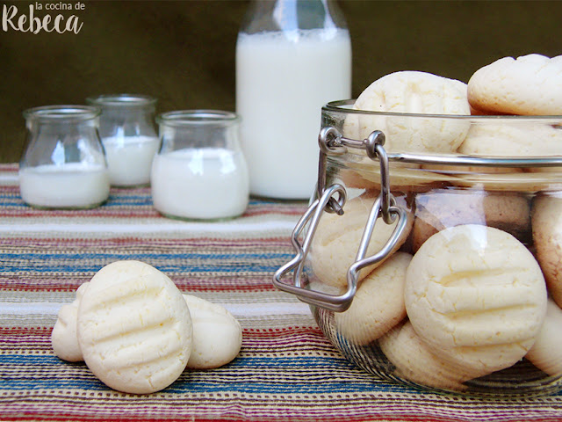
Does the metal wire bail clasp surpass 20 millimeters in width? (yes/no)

yes

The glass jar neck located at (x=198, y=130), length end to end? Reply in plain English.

The overall length of the glass jar neck located at (x=198, y=130) works out to 46 millimeters.

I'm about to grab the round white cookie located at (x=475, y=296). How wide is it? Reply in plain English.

Edge to edge, the round white cookie located at (x=475, y=296) spans 50 millimeters.

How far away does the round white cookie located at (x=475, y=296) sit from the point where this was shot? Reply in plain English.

Measured from the camera, the round white cookie located at (x=475, y=296) is 391 millimeters away.

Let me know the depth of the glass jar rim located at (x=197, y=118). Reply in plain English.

The estimated depth of the glass jar rim located at (x=197, y=118) from the camera is 648 millimeters.

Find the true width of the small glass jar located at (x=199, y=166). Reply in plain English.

For the small glass jar located at (x=199, y=166), the width is 64 millimeters.

